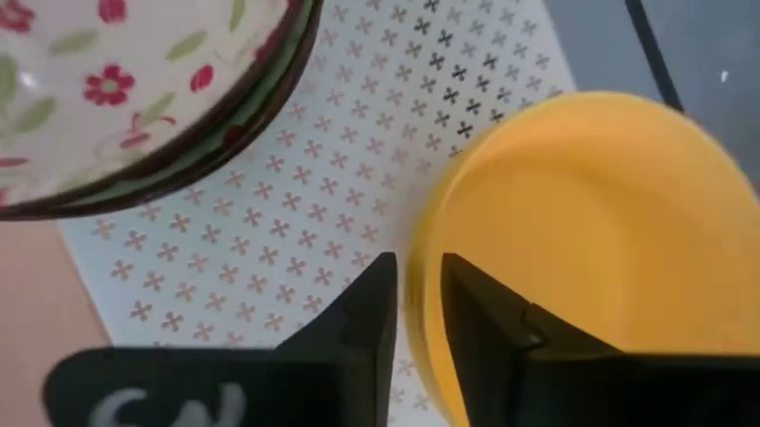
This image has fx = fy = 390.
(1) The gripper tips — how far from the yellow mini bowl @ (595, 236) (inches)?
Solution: about 4.0 inches
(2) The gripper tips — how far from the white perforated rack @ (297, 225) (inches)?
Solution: about 2.2 inches
